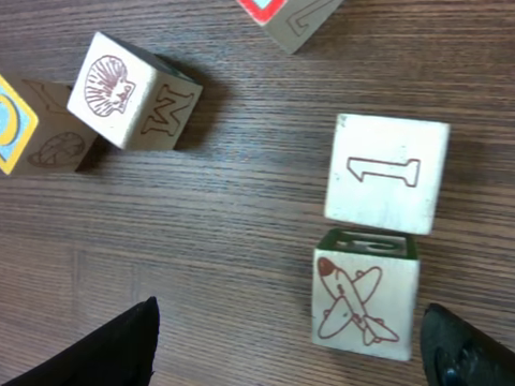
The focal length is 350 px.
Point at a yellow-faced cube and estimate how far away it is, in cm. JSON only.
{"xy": [9, 122], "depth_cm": 13.1}
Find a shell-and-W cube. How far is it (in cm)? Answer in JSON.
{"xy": [133, 91], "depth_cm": 11.5}
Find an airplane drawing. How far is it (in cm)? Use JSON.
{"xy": [353, 296], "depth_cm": 9.9}
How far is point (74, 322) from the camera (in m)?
0.175
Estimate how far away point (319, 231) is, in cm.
13.3
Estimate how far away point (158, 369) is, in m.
0.162
